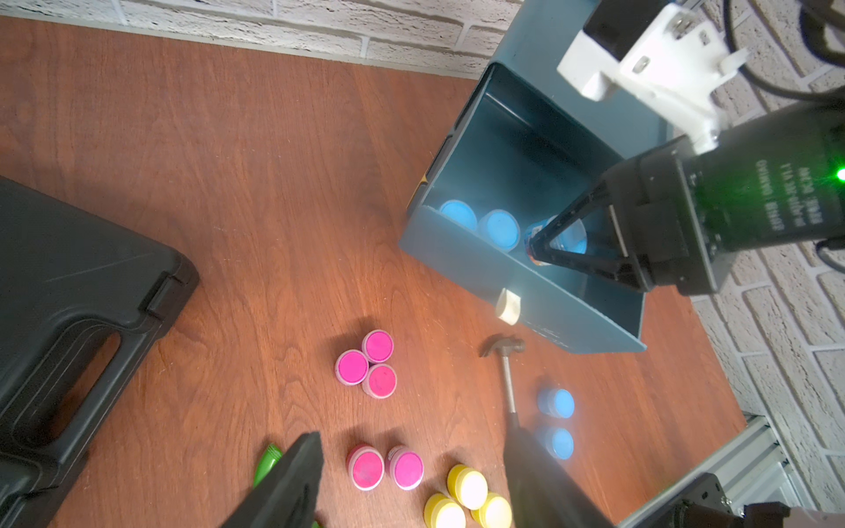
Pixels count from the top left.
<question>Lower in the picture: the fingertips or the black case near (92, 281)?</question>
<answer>The fingertips</answer>
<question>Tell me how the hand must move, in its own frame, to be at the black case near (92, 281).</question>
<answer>Left by 254 millimetres / down by 23 millimetres / forward by 142 millimetres</answer>
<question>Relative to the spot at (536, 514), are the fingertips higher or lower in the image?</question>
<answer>Higher</answer>
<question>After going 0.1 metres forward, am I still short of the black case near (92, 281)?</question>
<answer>Yes</answer>
